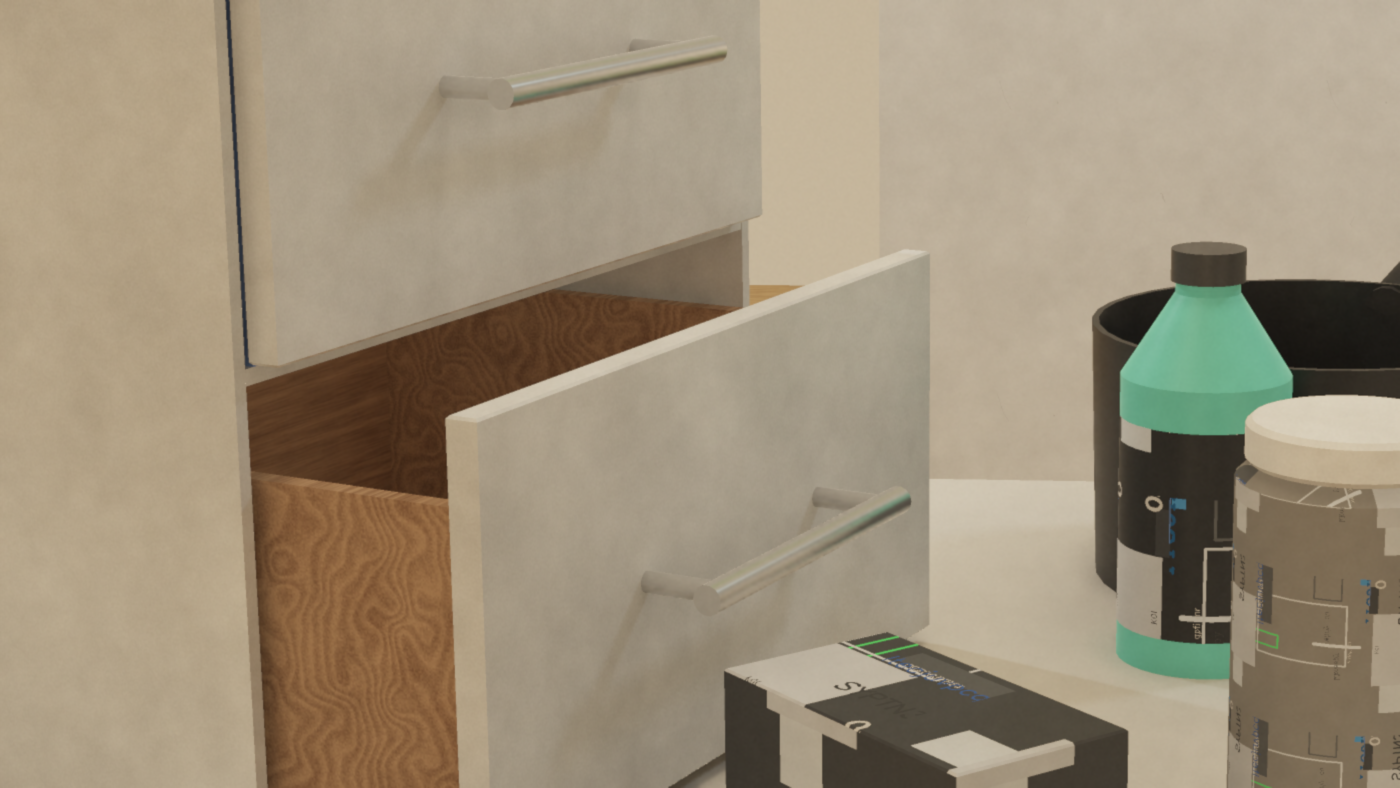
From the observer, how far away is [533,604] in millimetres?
945

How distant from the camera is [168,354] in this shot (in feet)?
3.13

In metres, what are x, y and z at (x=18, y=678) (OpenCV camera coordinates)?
(-0.240, 0.100, 1.020)

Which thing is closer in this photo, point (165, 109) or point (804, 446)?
point (165, 109)

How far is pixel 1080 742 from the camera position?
90.6 centimetres

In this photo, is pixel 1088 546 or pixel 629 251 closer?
pixel 629 251

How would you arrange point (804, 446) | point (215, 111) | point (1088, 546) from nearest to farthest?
point (215, 111) < point (804, 446) < point (1088, 546)

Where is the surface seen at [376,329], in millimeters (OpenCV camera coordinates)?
(-110, -22, 986)

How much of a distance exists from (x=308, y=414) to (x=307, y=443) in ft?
0.04

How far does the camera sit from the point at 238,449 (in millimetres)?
946

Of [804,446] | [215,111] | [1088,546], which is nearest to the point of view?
[215,111]

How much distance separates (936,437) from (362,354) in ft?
4.37

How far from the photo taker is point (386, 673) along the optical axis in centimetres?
94.8

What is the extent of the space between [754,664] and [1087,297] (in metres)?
1.59

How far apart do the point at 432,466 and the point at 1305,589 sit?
0.50m

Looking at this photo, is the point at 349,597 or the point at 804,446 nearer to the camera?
the point at 349,597

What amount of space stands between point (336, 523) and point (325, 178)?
0.11 m

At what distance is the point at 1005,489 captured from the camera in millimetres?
1454

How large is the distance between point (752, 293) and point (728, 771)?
4.67 m

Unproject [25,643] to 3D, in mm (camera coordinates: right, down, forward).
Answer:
(-237, 88, 1014)

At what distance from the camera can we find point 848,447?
1.13 metres

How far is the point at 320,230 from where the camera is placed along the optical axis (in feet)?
3.13

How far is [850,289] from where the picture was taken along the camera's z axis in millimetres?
1120
